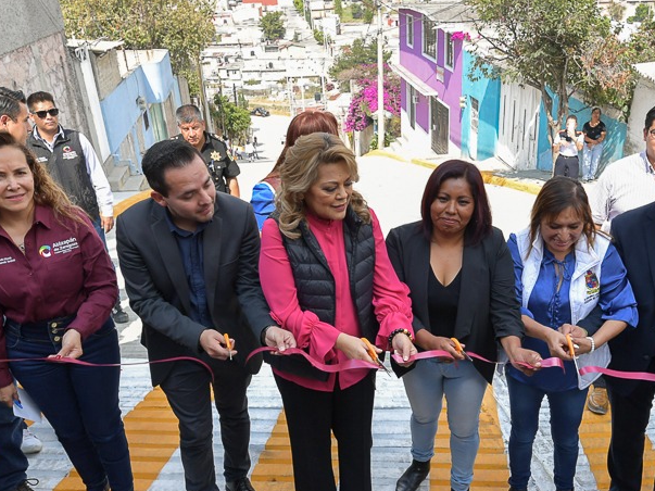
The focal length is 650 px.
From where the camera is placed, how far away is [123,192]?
14.9 metres

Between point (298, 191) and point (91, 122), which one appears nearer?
point (298, 191)

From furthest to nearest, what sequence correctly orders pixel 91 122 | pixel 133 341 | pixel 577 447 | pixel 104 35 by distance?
pixel 104 35, pixel 91 122, pixel 133 341, pixel 577 447

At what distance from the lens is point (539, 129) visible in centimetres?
1977

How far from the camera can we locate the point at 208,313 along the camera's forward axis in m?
3.16

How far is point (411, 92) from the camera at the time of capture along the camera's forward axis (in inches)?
1294

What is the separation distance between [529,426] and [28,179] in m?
2.67

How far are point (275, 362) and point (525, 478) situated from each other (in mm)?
1520

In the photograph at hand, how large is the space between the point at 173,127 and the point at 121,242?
24.2 meters

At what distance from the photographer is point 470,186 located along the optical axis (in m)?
2.86

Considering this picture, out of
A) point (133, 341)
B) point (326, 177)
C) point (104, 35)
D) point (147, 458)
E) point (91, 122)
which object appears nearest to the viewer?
point (326, 177)

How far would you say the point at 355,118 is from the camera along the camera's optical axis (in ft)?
112

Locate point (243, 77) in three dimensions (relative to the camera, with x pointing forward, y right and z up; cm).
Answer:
(7189, -914, 1841)

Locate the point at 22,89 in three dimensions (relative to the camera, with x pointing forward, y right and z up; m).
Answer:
(11.32, -5.23, 2.67)

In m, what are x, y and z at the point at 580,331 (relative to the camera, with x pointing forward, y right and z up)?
(2.94, 1.17, -0.40)

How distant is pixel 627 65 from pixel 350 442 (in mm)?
14695

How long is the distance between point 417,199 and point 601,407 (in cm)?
956

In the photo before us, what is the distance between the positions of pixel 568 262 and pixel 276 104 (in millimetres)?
66720

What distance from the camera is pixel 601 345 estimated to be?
2994mm

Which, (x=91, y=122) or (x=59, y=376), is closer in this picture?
(x=59, y=376)

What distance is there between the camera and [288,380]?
9.93 feet

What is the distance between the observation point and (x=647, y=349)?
3.00 m

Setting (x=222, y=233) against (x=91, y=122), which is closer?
(x=222, y=233)
